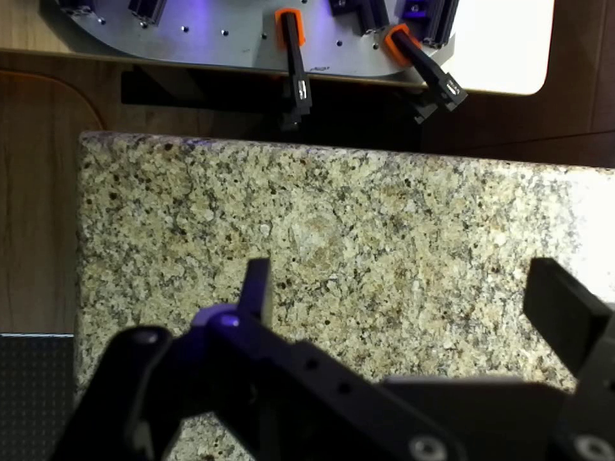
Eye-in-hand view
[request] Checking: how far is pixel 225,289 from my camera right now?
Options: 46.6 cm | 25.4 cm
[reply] 46.6 cm
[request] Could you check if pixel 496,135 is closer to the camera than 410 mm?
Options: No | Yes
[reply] No
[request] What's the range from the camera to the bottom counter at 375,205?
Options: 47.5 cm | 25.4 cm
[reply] 47.5 cm
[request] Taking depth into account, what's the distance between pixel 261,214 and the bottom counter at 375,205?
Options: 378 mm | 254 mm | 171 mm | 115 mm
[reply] 115 mm
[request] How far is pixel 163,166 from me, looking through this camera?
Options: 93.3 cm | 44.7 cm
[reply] 44.7 cm
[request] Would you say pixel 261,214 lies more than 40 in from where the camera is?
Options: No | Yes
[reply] No
